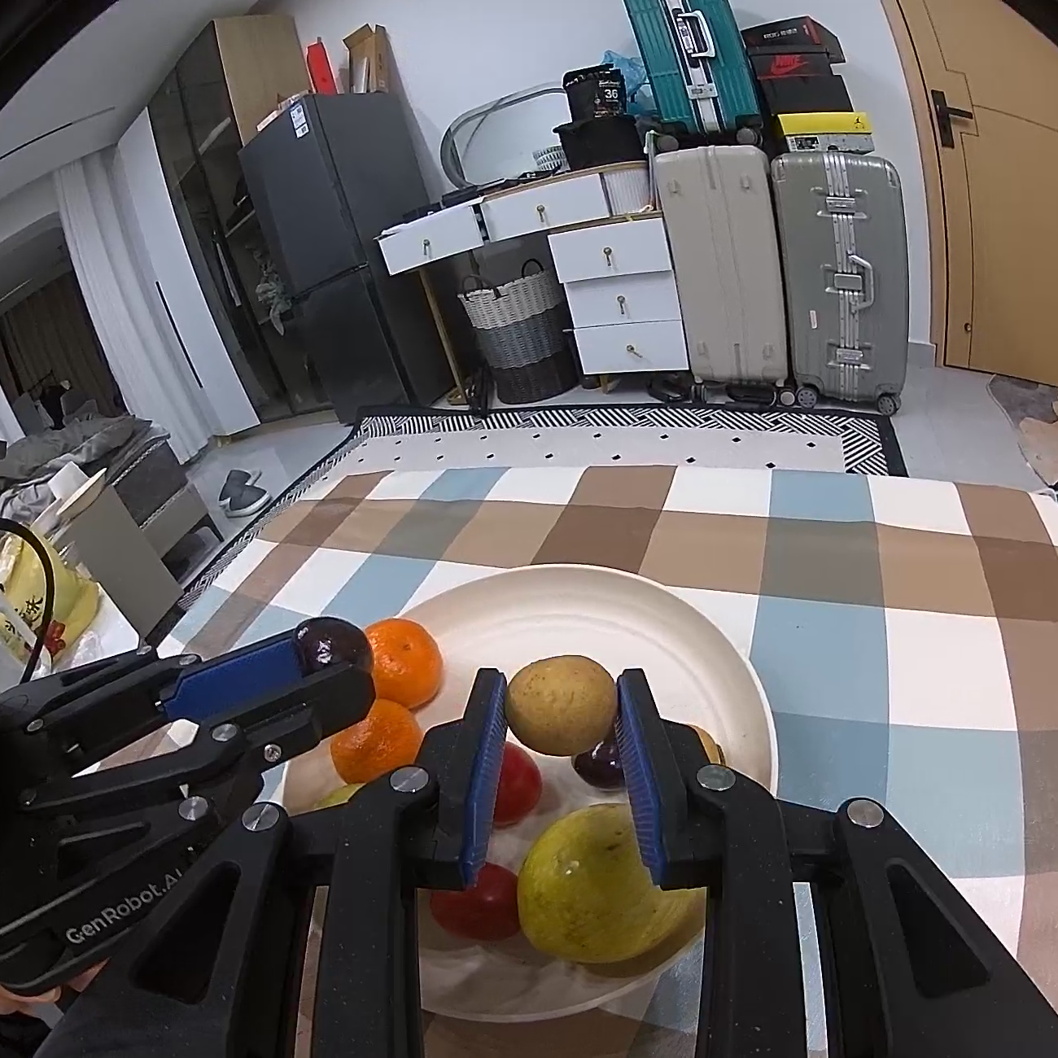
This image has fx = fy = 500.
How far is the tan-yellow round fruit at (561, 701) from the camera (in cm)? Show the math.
Actual size ≈ 2.4 cm
Edges: (561, 656), (561, 755)
Size in pixels = 755 - 656 = 99 px
Depth = focal length * actual size / size in pixels = 500 * 2.4 / 99 = 12.1 cm
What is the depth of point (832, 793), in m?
0.167
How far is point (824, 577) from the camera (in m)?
0.255
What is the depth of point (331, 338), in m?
1.943
